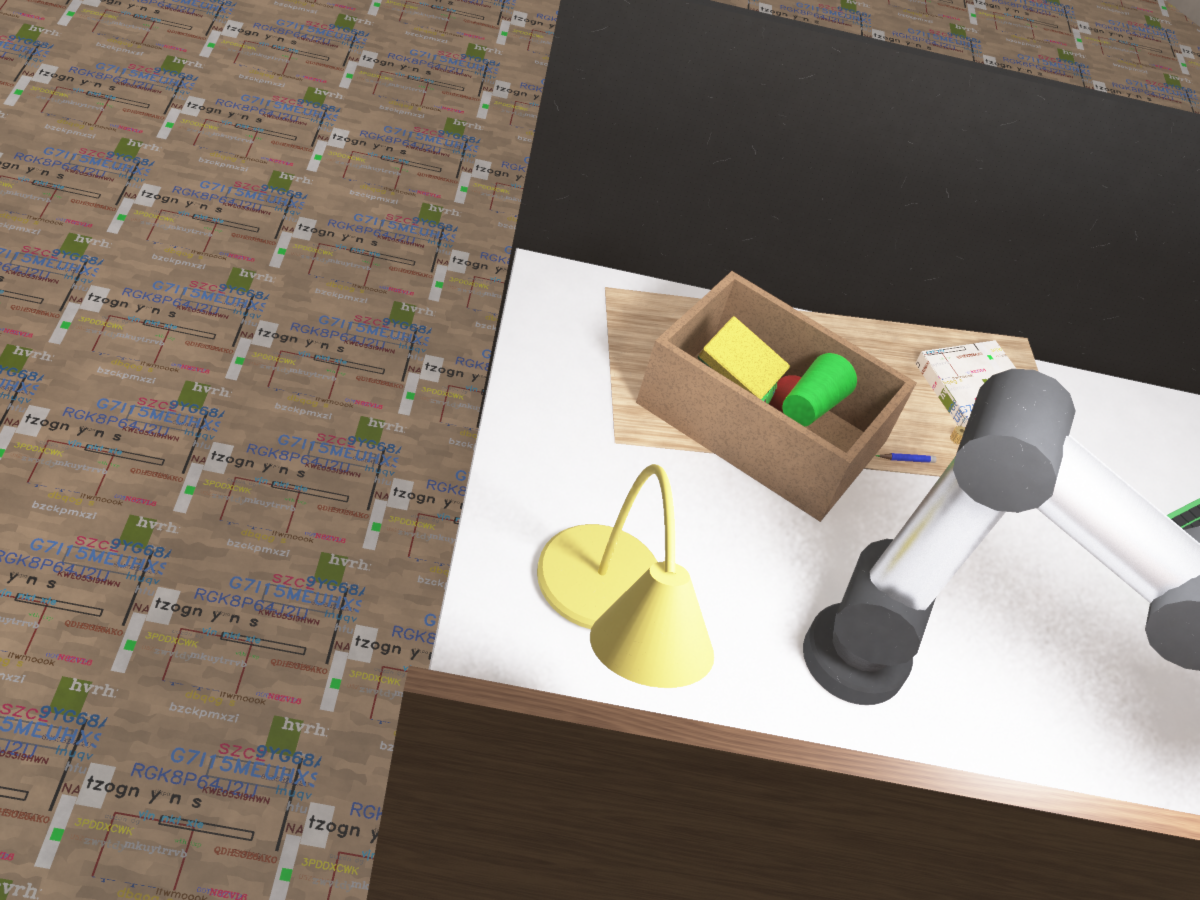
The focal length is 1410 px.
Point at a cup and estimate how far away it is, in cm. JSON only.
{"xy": [820, 389], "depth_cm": 185.0}
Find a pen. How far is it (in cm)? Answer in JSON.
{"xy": [909, 457], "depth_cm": 196.0}
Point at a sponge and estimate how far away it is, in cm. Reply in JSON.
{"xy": [743, 358], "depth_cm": 185.8}
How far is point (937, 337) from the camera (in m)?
2.160
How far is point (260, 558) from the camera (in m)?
2.578
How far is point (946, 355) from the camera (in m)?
2.095
